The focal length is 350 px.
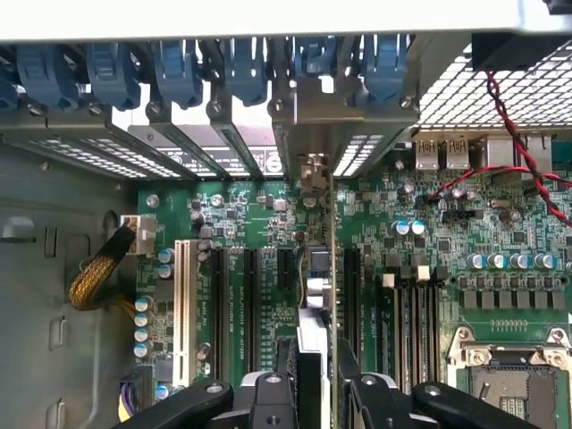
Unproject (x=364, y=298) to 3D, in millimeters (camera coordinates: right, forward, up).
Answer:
(49, 217, -49)

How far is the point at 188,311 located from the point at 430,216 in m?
0.16

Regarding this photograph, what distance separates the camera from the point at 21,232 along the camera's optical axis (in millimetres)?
142

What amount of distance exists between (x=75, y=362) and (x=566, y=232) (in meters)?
0.29

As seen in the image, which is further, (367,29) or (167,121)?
(167,121)

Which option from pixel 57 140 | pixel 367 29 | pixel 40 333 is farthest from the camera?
pixel 40 333

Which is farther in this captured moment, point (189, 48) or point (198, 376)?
point (198, 376)

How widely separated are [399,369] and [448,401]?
135 mm

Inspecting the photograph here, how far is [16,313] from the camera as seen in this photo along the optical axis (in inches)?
5.49

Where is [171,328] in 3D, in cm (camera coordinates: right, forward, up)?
(-7.1, 21.9, -6.9)

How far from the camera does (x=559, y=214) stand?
0.382ft

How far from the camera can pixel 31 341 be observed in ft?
0.48

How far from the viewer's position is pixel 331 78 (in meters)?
0.11

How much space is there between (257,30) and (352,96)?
0.155 ft

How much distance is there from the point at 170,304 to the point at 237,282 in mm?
44

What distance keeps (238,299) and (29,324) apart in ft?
0.35

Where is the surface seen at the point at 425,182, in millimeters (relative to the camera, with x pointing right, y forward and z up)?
(88, 219, 22)

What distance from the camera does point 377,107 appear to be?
0.11 m

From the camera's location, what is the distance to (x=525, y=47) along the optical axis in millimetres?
81

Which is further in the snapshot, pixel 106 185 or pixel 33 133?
pixel 106 185

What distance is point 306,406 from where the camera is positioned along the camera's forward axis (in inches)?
4.49

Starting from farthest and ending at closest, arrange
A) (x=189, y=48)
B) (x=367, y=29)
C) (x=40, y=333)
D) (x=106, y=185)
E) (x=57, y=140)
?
(x=106, y=185) > (x=40, y=333) > (x=57, y=140) > (x=189, y=48) > (x=367, y=29)

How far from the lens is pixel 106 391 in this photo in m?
0.20
